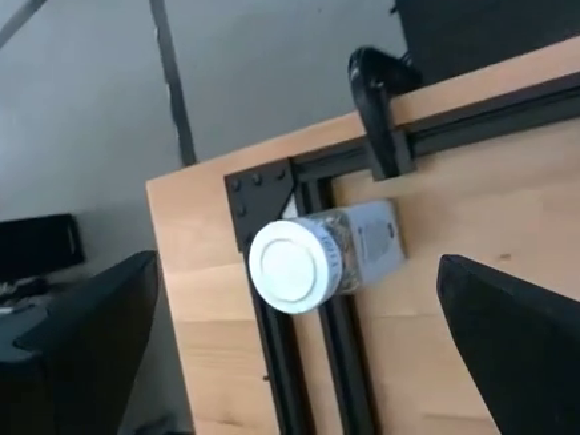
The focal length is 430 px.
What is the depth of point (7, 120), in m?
2.33
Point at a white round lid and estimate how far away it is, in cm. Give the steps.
Position in the image: (293, 257)
Opposite edges: (249, 267), (341, 267)
Span in pixels = 341 - 249 = 92 px
Real span ≈ 4.5 cm
Depth = focal length × real span / span in pixels = 430 × 4.5 / 92 = 21.0 cm
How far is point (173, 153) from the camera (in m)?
1.60
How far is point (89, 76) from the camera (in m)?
1.88
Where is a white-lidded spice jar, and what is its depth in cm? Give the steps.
Position in the image: (322, 254)
Opposite edges: (316, 215), (333, 294)
Span in pixels = √((333 - 316)² + (294 - 215)²) = 81 px
Real span ≈ 3.8 cm
Depth = focal length × real span / span in pixels = 430 × 3.8 / 81 = 20.2 cm
